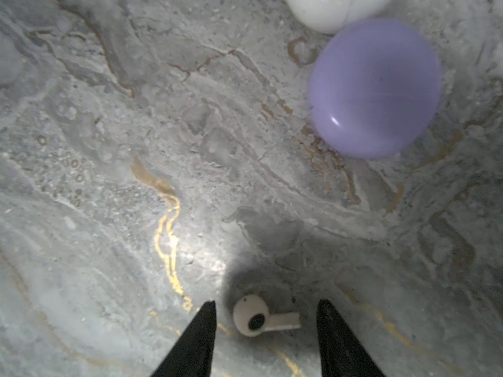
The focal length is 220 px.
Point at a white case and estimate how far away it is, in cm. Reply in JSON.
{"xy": [331, 12], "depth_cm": 8.2}
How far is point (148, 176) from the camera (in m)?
0.108
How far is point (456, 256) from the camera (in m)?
0.098
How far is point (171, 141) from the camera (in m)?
0.107
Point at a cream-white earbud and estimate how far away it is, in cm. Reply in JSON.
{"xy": [256, 319], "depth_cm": 10.0}
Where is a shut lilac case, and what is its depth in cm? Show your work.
Location: (375, 90)
Opposite edges: (328, 43), (419, 134)
Size in the image = sqrt((419 - 328)**2 + (134 - 43)**2) = 129 px
True size ~ 4.7 cm
Depth = focal length * true size / size in the image = 220 * 4.7 / 129 = 8.0 cm
